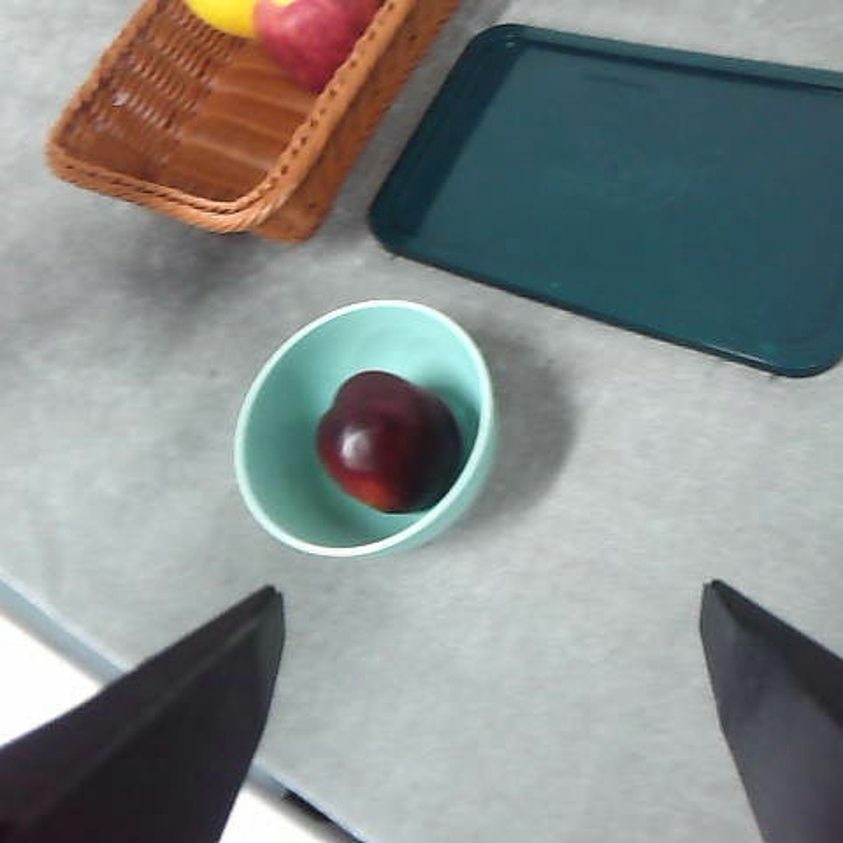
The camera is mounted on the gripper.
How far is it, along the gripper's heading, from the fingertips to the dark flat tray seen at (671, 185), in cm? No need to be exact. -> around 32 cm
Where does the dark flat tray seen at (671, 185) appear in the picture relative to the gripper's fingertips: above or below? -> above
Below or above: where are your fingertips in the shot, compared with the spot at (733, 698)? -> above
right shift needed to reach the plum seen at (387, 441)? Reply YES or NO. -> NO
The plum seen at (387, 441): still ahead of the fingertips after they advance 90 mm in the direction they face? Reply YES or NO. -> YES
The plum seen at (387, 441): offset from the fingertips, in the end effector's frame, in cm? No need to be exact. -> 4 cm to the left, then 6 cm down, then 20 cm forward
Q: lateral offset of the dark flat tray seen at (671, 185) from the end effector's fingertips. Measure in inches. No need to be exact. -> 4 in to the right
